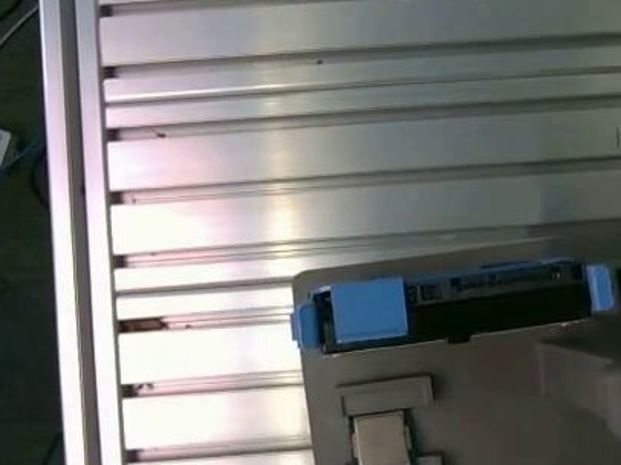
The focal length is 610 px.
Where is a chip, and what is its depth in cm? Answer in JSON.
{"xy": [381, 441], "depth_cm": 35.7}
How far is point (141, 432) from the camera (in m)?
0.371
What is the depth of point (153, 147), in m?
0.380
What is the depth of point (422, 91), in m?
0.385
